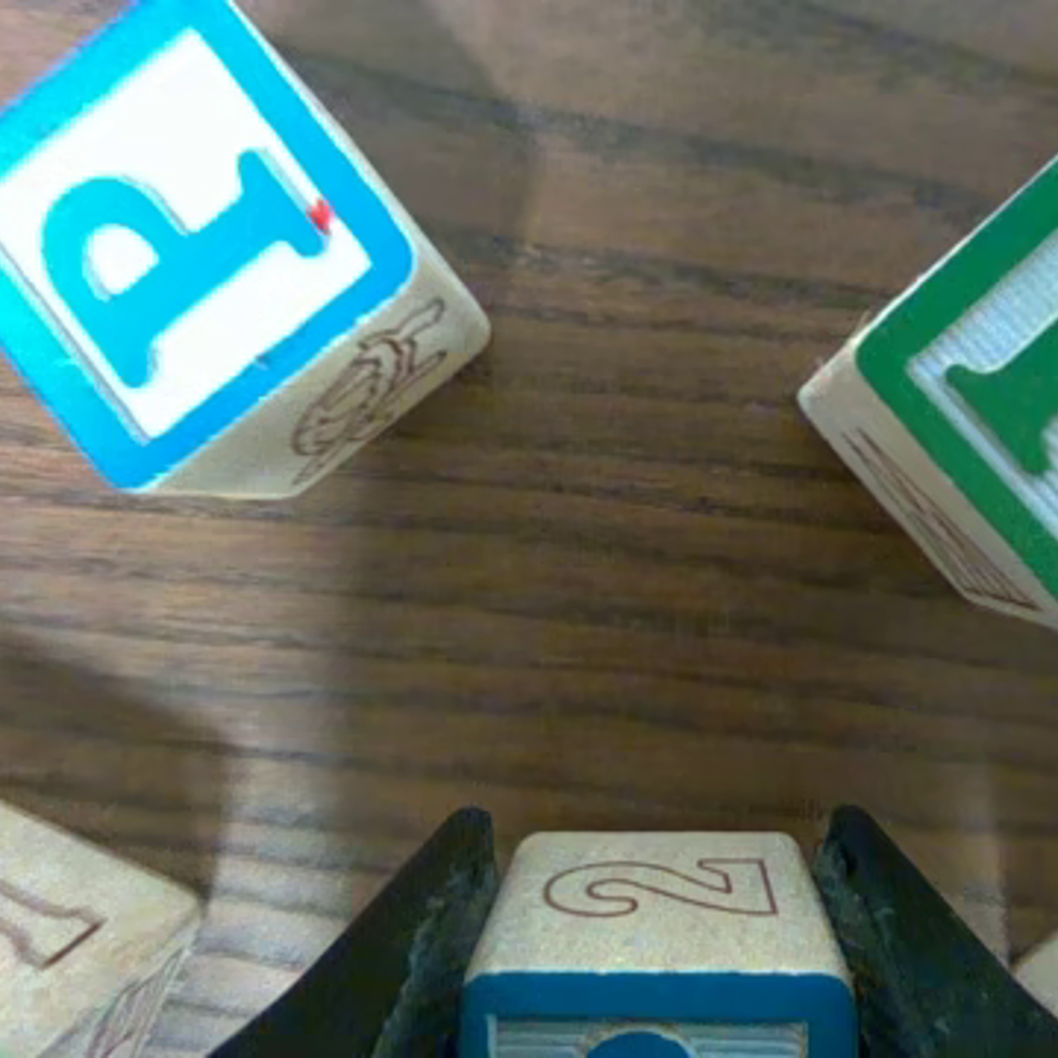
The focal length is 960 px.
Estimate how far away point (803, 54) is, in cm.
10.0
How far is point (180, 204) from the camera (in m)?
0.071
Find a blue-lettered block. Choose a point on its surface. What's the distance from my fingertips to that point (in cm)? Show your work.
Where the fingertips would meet: at (631, 868), depth ≈ 9.5 cm
Blue-lettered block: at (656, 944), depth ≈ 7.1 cm
Forward = object depth − fingertip depth = 7.1 − 9.5 = -2.4 cm
Right of the fingertips ≈ 0.2 cm
Down from the fingertips ≈ -0.3 cm
Total distance = √(forward² + right² + down²) = √((-2.4)² + 0.2² + (-0.3)²) = 2.4 cm
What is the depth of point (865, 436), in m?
0.084
